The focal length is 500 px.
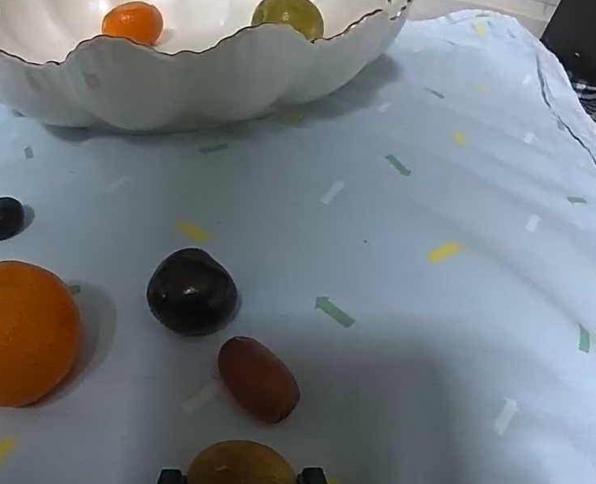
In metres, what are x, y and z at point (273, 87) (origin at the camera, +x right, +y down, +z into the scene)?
(-0.010, -0.071, 0.219)

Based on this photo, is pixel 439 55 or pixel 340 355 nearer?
pixel 340 355

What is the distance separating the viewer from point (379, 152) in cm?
24.9

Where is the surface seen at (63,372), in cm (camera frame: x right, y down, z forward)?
(-6.8, 3.6, 12.9)

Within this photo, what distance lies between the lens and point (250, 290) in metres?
0.170

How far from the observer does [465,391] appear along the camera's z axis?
144mm

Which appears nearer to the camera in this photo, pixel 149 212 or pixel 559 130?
pixel 149 212

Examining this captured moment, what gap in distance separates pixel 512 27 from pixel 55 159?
394mm

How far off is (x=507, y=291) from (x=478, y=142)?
0.125 m

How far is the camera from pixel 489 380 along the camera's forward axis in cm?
14.8

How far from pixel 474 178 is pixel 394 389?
0.455ft

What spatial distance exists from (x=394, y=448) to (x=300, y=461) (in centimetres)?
2.7

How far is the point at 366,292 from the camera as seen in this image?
17.3 cm

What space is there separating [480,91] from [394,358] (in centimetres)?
26.0

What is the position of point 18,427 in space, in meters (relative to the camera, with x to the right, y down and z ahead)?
(-0.083, 0.052, 0.122)

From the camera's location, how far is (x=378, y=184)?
227 millimetres

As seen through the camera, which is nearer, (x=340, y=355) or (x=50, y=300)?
(x=50, y=300)

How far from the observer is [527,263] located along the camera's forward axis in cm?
19.4

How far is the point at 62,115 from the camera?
222mm

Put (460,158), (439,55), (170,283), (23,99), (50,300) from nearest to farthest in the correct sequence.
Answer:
(50,300)
(170,283)
(23,99)
(460,158)
(439,55)

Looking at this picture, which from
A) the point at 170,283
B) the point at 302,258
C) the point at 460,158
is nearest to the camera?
the point at 170,283

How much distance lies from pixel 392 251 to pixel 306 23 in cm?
18.3

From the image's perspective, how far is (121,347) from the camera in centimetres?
14.8
